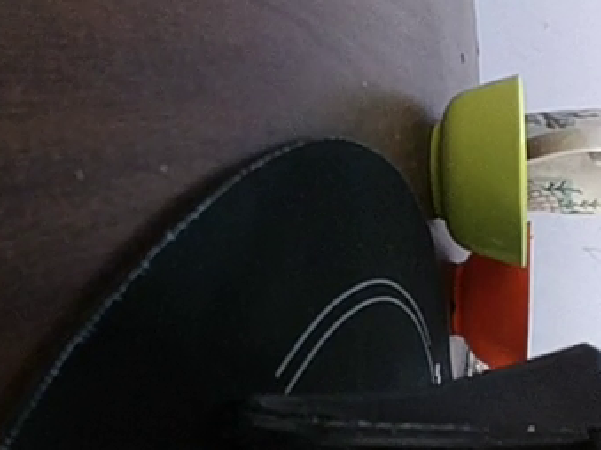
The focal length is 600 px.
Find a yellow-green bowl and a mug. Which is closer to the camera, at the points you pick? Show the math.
Yellow-green bowl: at (479, 135), depth ~ 29.1 cm
Mug: at (578, 149), depth ~ 36.9 cm
Compare the depths: 29.1 < 36.9
Closer: yellow-green bowl
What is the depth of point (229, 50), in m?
0.113
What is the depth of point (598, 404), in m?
0.113
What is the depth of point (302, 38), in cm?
14.8
